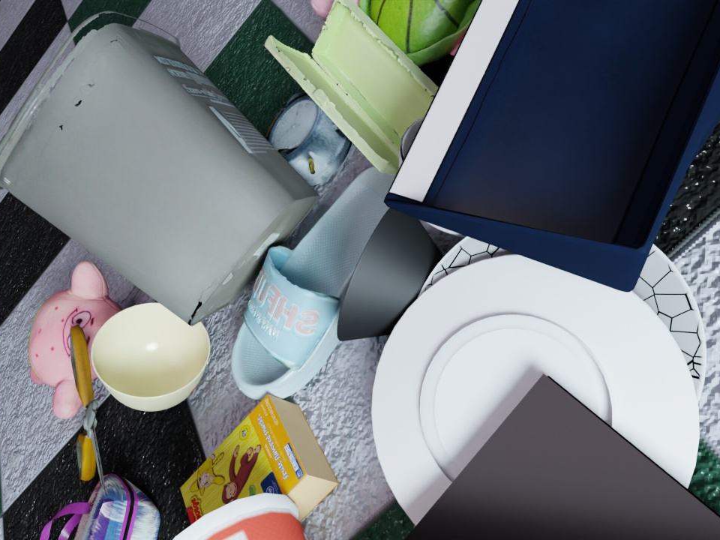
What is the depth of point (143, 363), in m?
0.69
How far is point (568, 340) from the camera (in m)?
0.43
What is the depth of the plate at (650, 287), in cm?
45.7
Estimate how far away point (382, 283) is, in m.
0.52
